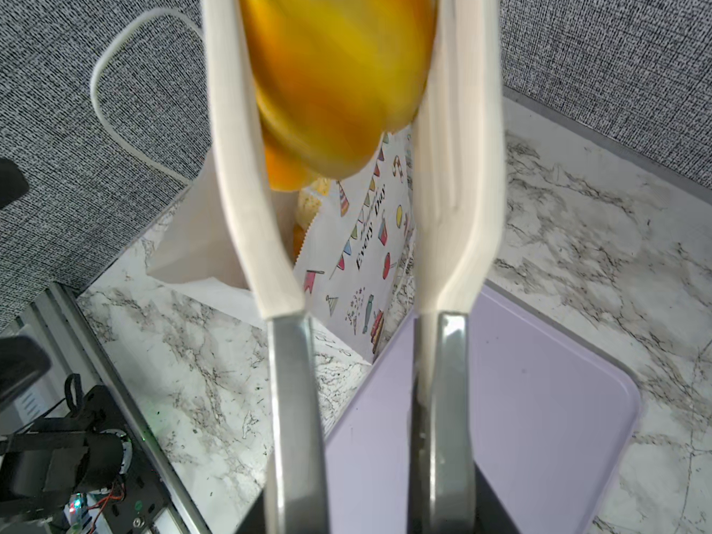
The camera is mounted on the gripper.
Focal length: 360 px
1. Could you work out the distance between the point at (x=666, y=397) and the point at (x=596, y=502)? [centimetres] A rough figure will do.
13 cm.
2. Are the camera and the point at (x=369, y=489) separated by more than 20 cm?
Yes.
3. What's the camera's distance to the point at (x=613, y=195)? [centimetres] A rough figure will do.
47 cm.
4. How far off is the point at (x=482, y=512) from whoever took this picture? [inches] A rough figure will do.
3 in.
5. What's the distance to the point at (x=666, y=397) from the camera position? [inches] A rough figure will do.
15 in.
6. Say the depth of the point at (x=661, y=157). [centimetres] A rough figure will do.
48 cm.
